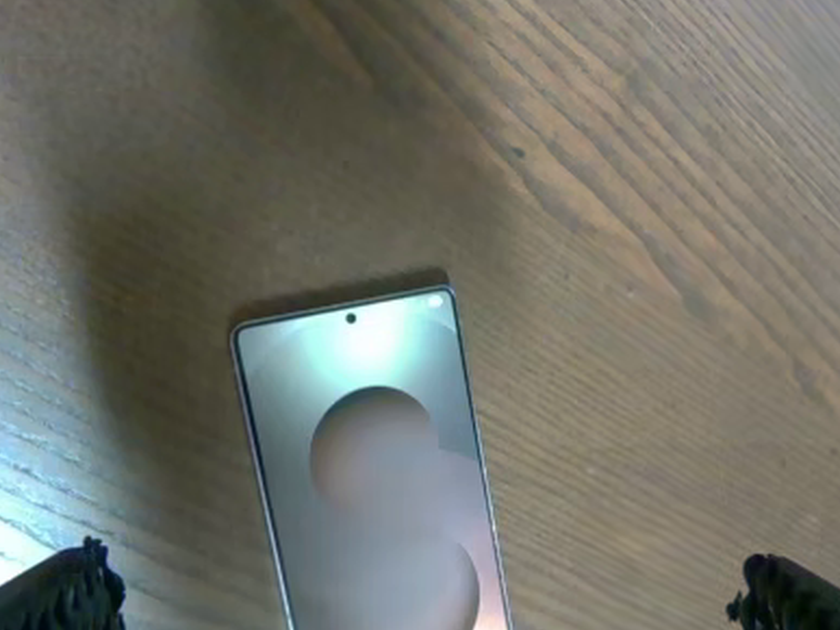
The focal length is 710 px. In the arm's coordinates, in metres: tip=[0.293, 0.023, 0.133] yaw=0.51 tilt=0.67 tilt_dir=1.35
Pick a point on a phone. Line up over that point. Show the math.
Phone: at (385, 520)
Where the gripper would land: (225, 457)
Offset right in the picture ≈ 0.053 m
Offset up in the picture ≈ -0.023 m
Picture right, in the arm's axes = (cos(yaw), sin(yaw)) = (cos(0.51), sin(0.51)) = (0.873, 0.488)
Picture up, in the arm's axes = (-sin(yaw), cos(yaw)) = (-0.488, 0.873)
Move = offset right × picture right + offset up × picture up = 0.053 × (0.873, 0.488) + (-0.023) × (-0.488, 0.873) = (0.057, 0.006) m
Target = tip + move = (0.293, 0.023) + (0.057, 0.006) = (0.350, 0.029) m
Length of the move = √(0.057² + 0.006²) = 0.057 m
Already lined up (within 0.02 m)? 0.057 ≥ 0.02, so no
